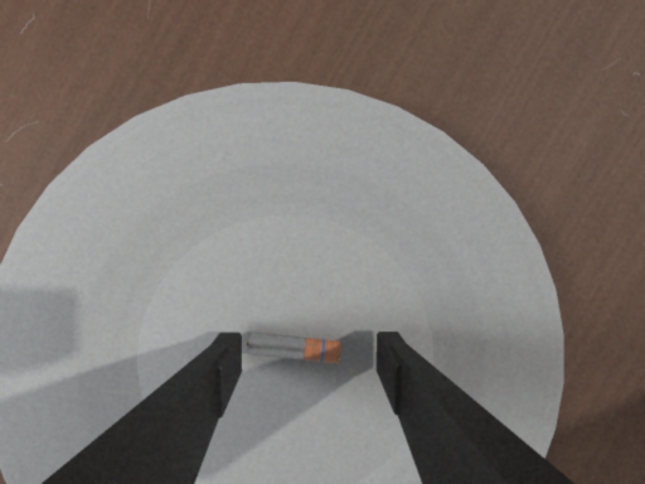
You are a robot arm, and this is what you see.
distance from the plate at (280, 259) to the battery at (294, 347) (m) ... 0.04
estimated 3D distance, the spot at pixel (251, 454) to the spot at pixel (302, 340) (m) ... 0.07
point-to-point distance the spot at pixel (475, 349)–the spot at pixel (114, 286) (m) ... 0.18
